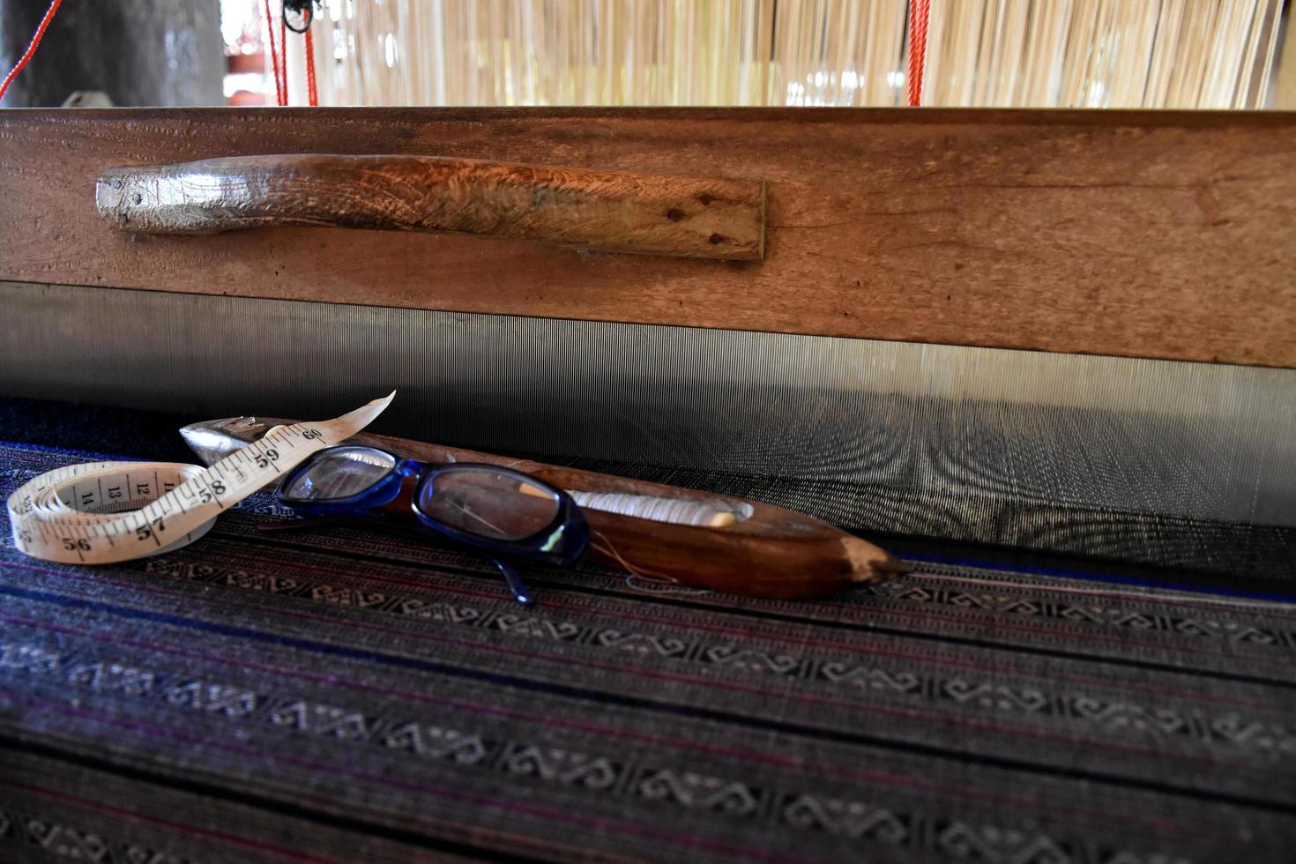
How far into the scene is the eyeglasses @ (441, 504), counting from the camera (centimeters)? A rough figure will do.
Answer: 50 cm
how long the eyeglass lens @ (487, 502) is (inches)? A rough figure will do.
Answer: 2 in
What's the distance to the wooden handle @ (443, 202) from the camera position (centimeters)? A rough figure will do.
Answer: 54 cm
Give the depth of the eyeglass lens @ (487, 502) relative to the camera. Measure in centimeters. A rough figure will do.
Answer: 50 cm
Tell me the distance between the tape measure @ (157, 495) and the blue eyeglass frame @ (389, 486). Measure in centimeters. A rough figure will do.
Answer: 12 cm
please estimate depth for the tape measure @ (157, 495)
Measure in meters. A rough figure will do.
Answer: 0.56 m
